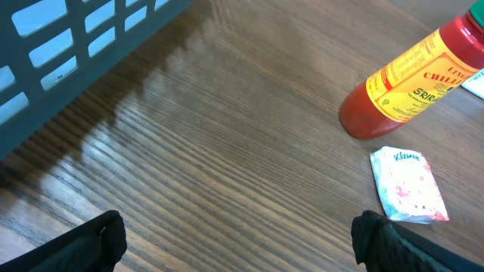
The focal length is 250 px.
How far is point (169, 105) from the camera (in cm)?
22.4
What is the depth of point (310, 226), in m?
0.214
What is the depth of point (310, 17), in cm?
37.6
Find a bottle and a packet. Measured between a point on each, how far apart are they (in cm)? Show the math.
Bottle: pixel (435, 65), depth ≈ 19.5 cm
Packet: pixel (411, 197), depth ≈ 23.4 cm
Offset in the image plane ≈ 11.6 cm
Depth offset = 23.4 - 19.5 = 3.9 cm
Straight-line distance = √(offset in the image plane² + depth offset²) = √(11.6² + 3.9²) = 12.2 cm
